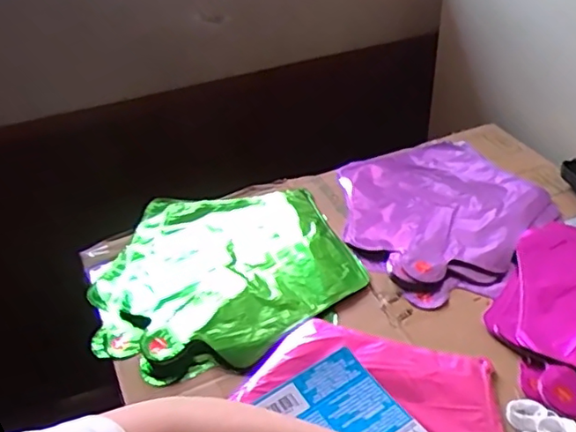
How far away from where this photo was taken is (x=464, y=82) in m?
1.144

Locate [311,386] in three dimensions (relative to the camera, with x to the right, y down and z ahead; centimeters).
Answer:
(1.9, 14.2, 49.5)

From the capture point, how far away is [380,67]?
1.132 metres

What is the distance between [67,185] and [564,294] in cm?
86.9

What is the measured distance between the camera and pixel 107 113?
3.409 feet

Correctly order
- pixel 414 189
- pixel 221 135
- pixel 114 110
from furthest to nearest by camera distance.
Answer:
pixel 221 135
pixel 114 110
pixel 414 189

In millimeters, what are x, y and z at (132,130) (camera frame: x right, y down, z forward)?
(-280, -153, 1069)

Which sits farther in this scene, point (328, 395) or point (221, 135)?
point (221, 135)

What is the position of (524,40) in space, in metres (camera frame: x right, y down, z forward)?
(0.434, -0.322, 1.087)

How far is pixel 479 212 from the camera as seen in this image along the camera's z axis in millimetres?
672

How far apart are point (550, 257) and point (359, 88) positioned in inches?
24.07

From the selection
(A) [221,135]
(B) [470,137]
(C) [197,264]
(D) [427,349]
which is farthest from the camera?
(A) [221,135]

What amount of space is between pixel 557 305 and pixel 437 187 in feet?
0.678

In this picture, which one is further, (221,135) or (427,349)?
(221,135)

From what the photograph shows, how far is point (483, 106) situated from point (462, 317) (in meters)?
0.718

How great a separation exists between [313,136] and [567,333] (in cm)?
75.1

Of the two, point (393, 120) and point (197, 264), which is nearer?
point (197, 264)

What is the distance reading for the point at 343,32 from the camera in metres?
1.484

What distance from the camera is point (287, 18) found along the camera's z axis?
138.9 centimetres

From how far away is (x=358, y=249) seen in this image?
0.644 metres

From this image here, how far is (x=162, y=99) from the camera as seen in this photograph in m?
1.074

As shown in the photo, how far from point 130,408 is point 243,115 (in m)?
0.838

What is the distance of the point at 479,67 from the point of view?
3.714ft
